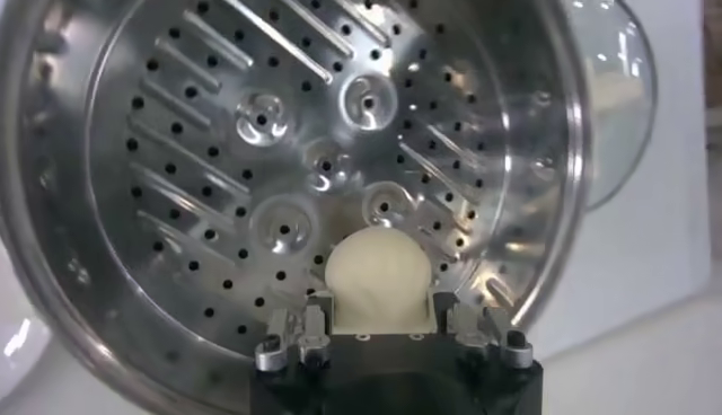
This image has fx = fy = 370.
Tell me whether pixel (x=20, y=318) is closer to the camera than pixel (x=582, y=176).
No.
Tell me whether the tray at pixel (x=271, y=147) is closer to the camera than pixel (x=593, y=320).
Yes.
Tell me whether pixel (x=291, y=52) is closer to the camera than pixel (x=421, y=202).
Yes.
